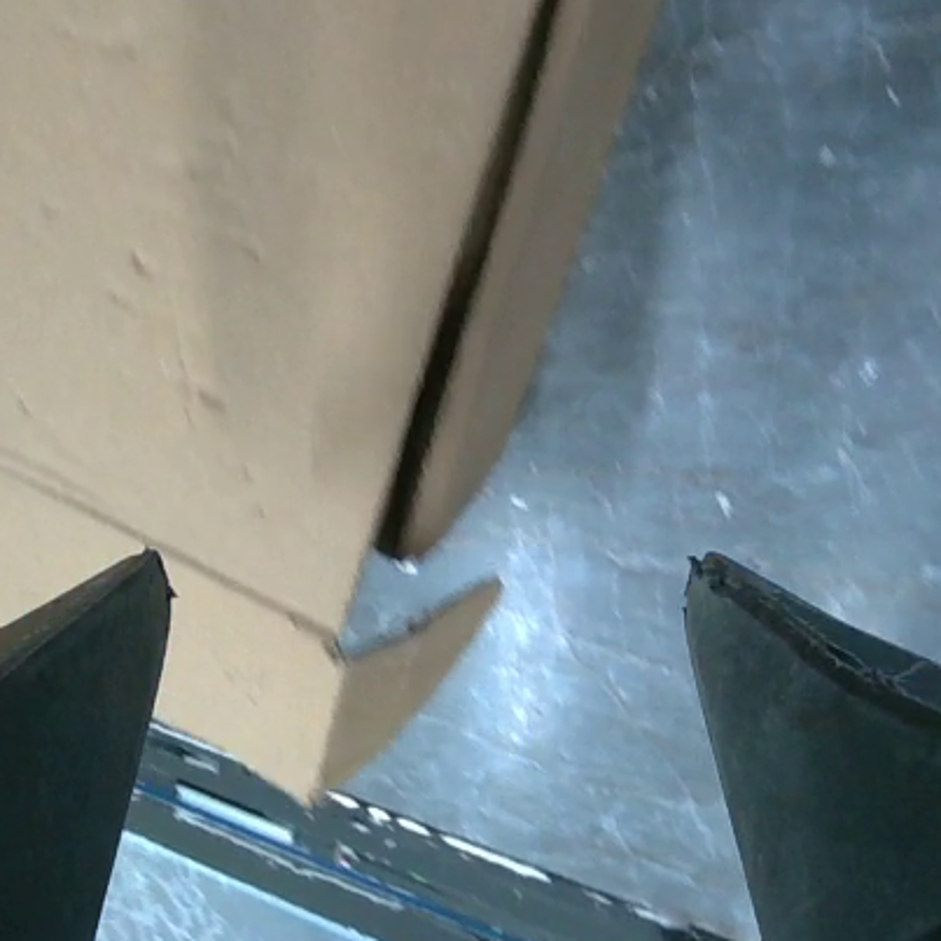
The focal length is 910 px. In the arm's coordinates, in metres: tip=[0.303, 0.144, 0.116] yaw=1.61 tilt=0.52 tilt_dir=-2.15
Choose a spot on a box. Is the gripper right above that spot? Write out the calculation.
Box: at (99, 227)
Where the gripper would land: (603, 325)
Gap right in the picture ≈ -0.067 m
Gap up in the picture ≈ 0.046 m
Picture right, in the arm's axes = (cos(yaw), sin(yaw)) = (cos(1.61), sin(1.61)) = (-0.039, 0.999)
Picture up, in the arm's axes = (-sin(yaw), cos(yaw)) = (-0.999, -0.039)
Move = gap right * picture right + gap up * picture up = -0.067 * (-0.039, 0.999) + 0.046 * (-0.999, -0.039) = (-0.043, -0.069) m
New position = tip + move = (0.303, 0.144) + (-0.043, -0.069) = (0.260, 0.075) m
Distance to move = sqrt((-0.043)^2 + (-0.069)^2) = 0.081 m
Lined up (within 0.02 m)? 0.081 >= 0.02, so no
